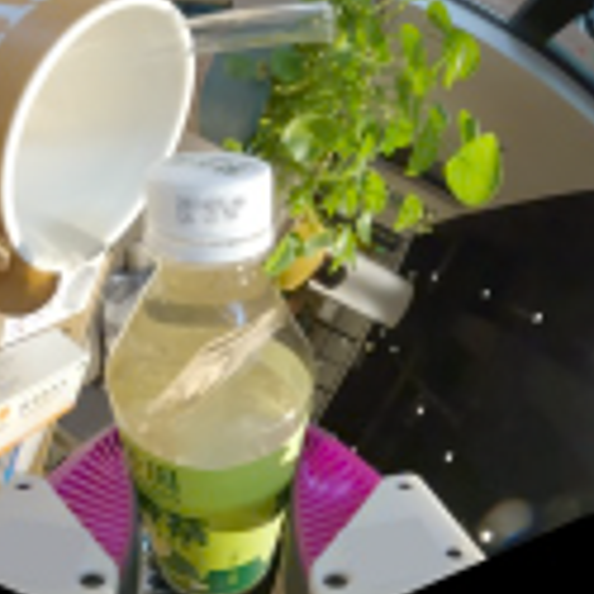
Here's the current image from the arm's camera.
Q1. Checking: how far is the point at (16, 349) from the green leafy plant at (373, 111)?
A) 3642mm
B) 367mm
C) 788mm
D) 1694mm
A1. B) 367mm

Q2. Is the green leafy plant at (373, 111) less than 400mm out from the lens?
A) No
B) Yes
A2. B) Yes

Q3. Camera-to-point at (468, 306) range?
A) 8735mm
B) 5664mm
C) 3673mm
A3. C) 3673mm

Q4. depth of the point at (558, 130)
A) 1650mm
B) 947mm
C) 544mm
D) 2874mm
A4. A) 1650mm

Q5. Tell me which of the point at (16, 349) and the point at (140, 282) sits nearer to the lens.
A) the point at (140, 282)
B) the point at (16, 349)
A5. B) the point at (16, 349)

